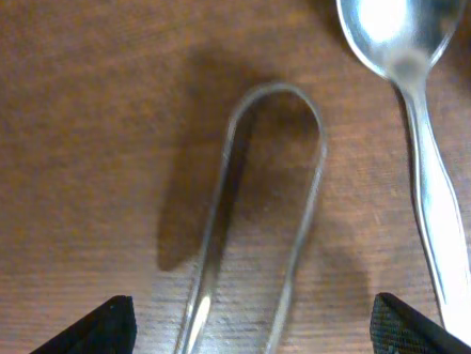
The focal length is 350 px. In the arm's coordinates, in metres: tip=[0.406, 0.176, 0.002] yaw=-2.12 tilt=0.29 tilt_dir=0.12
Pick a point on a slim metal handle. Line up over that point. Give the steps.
Slim metal handle: at (438, 214)
Where the gripper would land: (261, 286)
Offset right in the picture ≈ 0.049 m
Offset up in the picture ≈ 0.028 m
Picture right, in the arm's axes = (cos(yaw), sin(yaw)) = (cos(-2.12), sin(-2.12)) = (-0.522, -0.853)
Picture up, in the arm's axes = (-sin(yaw), cos(yaw)) = (0.853, -0.522)
Move = offset right × picture right + offset up × picture up = 0.049 × (-0.522, -0.853) + 0.028 × (0.853, -0.522) = (-0.002, -0.056) m
Target = tip + move = (0.406, 0.176) + (-0.002, -0.056) = (0.404, 0.120) m
Length of the move = √((-0.002)² + (-0.056)²) = 0.056 m
Lined up before moving (within 0.02 m)? 0.056 ≥ 0.02, so no
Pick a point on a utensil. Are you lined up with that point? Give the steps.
Utensil: at (397, 28)
Where the gripper would land: (261, 286)
Offset right in the picture ≈ 0.033 m
Offset up in the picture ≈ 0.075 m
Picture right, in the arm's axes = (cos(yaw), sin(yaw)) = (cos(-2.12), sin(-2.12)) = (-0.522, -0.853)
Picture up, in the arm's axes = (-sin(yaw), cos(yaw)) = (0.853, -0.522)
Move = offset right × picture right + offset up × picture up = 0.033 × (-0.522, -0.853) + 0.075 × (0.853, -0.522) = (0.047, -0.067) m
Target = tip + move = (0.406, 0.176) + (0.047, -0.067) = (0.453, 0.109) m
Length of the move = √(0.047² + (-0.067)²) = 0.082 m
Lined up (within 0.02 m)? 0.082 ≥ 0.02, so no
